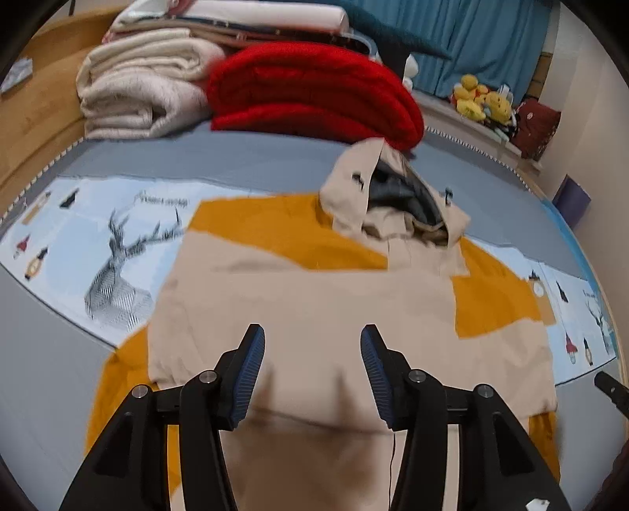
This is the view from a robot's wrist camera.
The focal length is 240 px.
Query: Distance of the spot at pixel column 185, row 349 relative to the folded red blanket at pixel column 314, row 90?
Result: ~56.3 cm
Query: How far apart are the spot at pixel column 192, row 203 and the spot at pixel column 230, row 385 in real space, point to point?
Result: roughly 36.0 cm
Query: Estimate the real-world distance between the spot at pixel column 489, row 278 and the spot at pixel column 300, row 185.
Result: Just about 36.3 cm.
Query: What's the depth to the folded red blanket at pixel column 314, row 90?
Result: Maybe 45.3 cm.
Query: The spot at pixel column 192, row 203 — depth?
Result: That's 35.4 cm.
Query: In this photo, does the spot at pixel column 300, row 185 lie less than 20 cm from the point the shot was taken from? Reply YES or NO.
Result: NO
